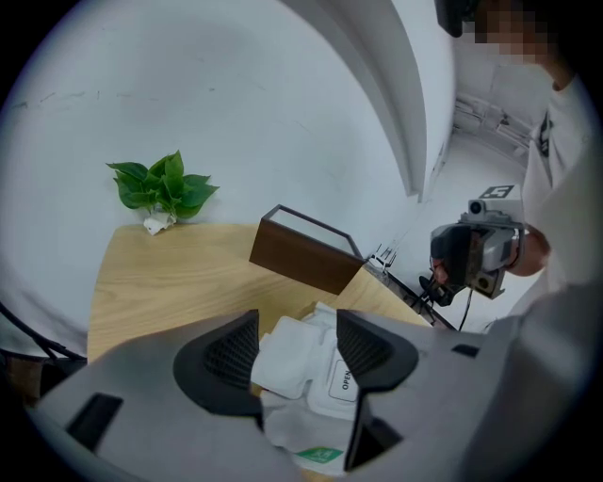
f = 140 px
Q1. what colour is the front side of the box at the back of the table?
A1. It's dark brown.

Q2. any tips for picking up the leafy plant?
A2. Grip it low by the white base so the leaves don't get bent or pulled off.

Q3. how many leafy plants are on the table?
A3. Just one.

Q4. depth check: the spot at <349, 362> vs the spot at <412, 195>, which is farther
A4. The spot at <412, 195>.

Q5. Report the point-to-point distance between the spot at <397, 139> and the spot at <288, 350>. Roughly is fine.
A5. 111 cm.

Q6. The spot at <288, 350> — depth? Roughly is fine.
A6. 13 cm.

